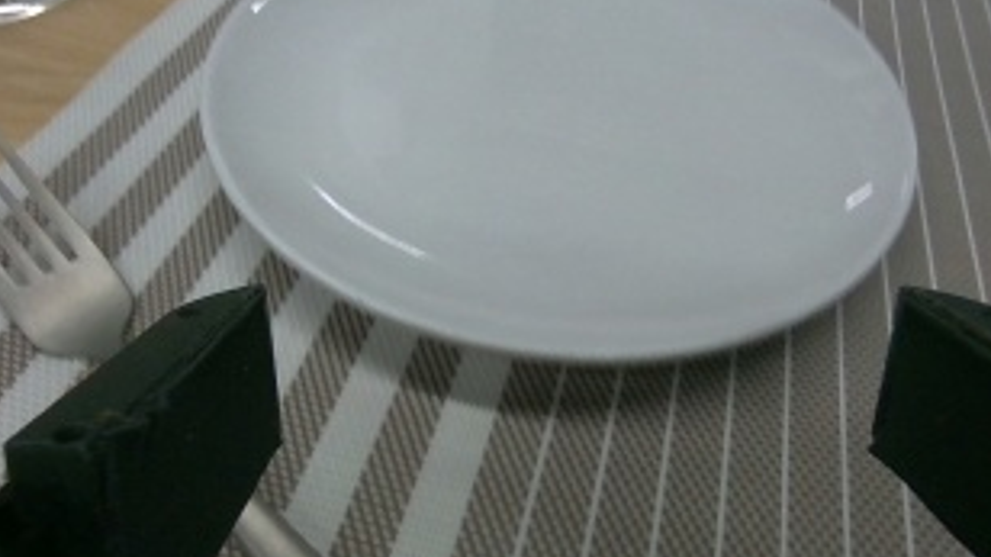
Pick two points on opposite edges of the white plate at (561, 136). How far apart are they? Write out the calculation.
True size ≈ 19.0 cm
Edges: (208, 81), (912, 182)
Size in the image = √((912 − 208)² + (182 − 81)²) = 711 px
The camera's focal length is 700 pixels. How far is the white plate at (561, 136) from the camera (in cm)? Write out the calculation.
Distance = focal length × true size ÷ size in the image = 700 × 19.0 ÷ 711 = 18.7 cm
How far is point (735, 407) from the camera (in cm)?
15.8
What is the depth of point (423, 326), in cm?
14.4
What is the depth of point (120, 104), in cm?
20.8
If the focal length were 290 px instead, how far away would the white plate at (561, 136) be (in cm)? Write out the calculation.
Distance = focal length × true size ÷ size in the image = 290 × 19.0 ÷ 711 = 7.7 cm
